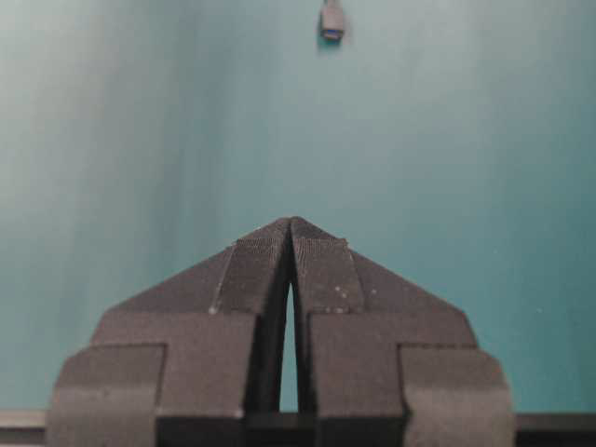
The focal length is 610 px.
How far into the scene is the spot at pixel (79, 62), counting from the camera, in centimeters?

45.4 cm.

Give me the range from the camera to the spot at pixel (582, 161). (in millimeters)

410 mm.

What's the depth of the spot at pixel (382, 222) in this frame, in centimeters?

38.9 cm.

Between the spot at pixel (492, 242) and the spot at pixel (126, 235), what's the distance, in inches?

9.1 in.

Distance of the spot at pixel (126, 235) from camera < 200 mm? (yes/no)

No.

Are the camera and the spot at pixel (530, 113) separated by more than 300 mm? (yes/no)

Yes.

